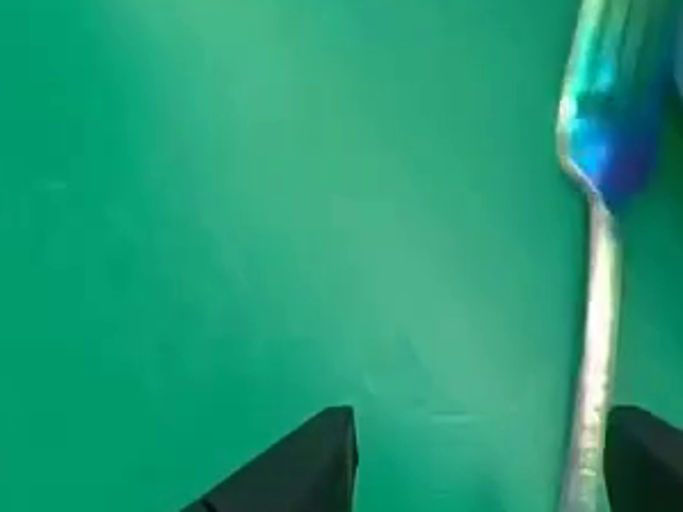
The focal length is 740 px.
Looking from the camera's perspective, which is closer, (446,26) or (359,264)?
(359,264)

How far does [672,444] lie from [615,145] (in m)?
0.120

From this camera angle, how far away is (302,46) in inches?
8.13

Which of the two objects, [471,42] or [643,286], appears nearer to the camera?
[643,286]

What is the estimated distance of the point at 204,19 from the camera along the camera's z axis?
210mm

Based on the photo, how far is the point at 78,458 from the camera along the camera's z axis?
0.568 feet

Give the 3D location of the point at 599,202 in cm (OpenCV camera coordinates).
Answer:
(6.6, -1.4, 18.4)

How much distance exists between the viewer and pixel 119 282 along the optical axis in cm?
18.7

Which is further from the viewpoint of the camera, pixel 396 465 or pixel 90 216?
pixel 90 216

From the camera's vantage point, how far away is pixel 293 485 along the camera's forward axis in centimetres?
7.5

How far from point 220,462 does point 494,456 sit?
64 mm

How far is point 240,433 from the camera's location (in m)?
0.174

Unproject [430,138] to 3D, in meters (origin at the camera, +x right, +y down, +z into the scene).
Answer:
(0.024, -0.031, 0.197)

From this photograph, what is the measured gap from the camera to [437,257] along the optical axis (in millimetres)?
186

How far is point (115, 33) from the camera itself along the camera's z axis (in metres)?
0.209

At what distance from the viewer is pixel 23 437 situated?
175mm

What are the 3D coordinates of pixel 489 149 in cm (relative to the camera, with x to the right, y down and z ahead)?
(4.0, -2.8, 19.6)

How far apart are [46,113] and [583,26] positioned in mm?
145

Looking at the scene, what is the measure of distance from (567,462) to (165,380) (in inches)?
3.84

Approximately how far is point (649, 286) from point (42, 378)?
150 millimetres

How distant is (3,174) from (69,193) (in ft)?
0.058
